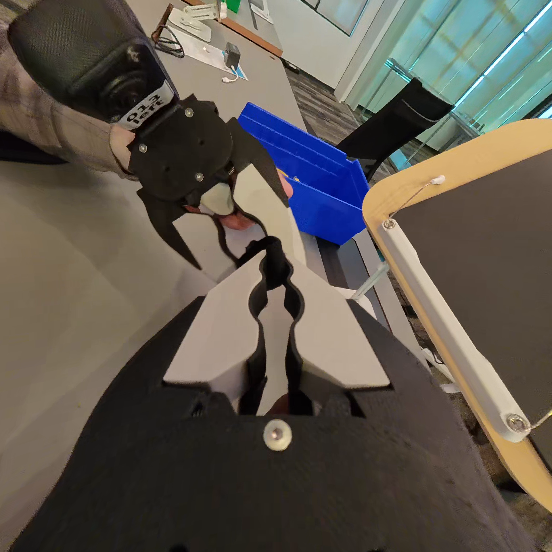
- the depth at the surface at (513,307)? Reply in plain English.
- The surface at (513,307) is at a depth of 20.4cm.
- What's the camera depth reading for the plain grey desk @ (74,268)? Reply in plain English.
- The z-distance from the camera to the plain grey desk @ (74,268) is 25.7cm.
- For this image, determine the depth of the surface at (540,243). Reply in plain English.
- The camera is separated from the surface at (540,243) by 21.7cm.
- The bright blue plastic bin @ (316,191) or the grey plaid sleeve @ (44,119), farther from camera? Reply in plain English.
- In this photo, of the bright blue plastic bin @ (316,191) and the grey plaid sleeve @ (44,119), the more distant one is the bright blue plastic bin.
